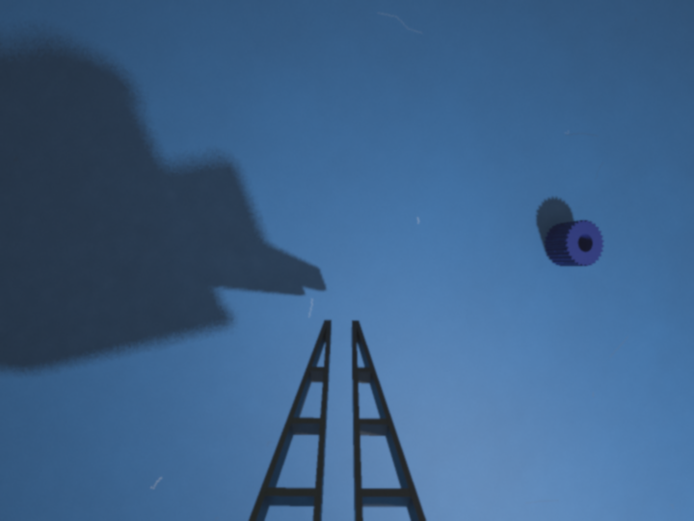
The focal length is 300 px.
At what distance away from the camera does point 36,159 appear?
4.56 inches

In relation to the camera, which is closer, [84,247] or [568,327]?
[84,247]

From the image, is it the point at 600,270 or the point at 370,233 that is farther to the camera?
the point at 600,270

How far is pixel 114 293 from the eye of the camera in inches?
4.75

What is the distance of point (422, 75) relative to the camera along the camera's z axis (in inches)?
5.92

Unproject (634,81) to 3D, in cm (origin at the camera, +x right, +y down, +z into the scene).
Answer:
(17.3, -10.7, 17.9)

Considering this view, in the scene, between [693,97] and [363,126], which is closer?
[363,126]

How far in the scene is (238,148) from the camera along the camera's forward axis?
13.2cm

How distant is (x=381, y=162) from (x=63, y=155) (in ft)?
0.432

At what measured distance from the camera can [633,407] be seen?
0.577 ft

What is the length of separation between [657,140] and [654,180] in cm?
2.5

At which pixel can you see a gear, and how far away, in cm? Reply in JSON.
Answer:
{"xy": [567, 243], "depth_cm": 15.1}

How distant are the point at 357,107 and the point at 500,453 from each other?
0.191m

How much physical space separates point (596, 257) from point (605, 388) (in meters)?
0.079

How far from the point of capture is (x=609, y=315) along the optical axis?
0.568ft

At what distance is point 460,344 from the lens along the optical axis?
153 mm

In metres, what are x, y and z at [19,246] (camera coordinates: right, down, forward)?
(-0.125, -0.005, 0.114)

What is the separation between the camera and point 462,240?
0.154m
